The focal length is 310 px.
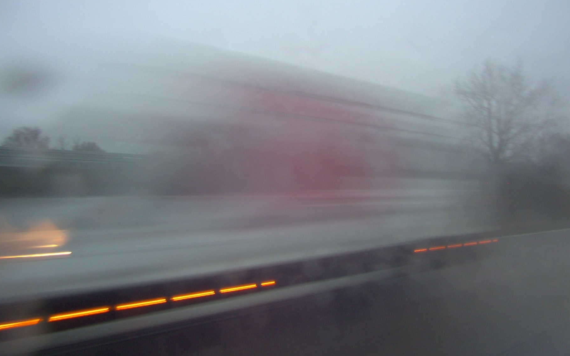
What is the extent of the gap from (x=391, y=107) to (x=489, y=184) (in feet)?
7.46

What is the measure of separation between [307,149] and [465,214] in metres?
2.67

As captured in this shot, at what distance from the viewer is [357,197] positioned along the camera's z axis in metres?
3.39

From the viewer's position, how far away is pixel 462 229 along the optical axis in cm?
434

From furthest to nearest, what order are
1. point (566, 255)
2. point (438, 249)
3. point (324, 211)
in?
1. point (566, 255)
2. point (438, 249)
3. point (324, 211)

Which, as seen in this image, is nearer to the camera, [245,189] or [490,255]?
[245,189]

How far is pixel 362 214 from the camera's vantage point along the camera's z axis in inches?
135

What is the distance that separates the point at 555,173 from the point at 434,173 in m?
29.7

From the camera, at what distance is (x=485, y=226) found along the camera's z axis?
4739 millimetres

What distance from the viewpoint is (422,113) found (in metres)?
4.07

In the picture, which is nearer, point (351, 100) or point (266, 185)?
point (266, 185)

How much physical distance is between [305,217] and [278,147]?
0.72 metres

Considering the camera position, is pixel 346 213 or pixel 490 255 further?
pixel 490 255

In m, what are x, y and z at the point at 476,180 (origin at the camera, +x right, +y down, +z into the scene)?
(2.84, 0.04, 4.57)

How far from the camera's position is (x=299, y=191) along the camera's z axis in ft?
11.3

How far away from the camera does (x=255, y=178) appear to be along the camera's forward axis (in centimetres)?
287

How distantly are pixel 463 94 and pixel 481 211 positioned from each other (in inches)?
66.1

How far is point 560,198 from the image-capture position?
76.3 feet

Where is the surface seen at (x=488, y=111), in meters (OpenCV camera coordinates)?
(3.23, -1.02, 4.92)

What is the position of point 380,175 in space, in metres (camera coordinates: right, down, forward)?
(1.11, -0.02, 3.59)

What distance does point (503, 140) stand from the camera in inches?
198

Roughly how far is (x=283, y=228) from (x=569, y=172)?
33765mm

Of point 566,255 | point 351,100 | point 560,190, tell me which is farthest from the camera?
point 560,190
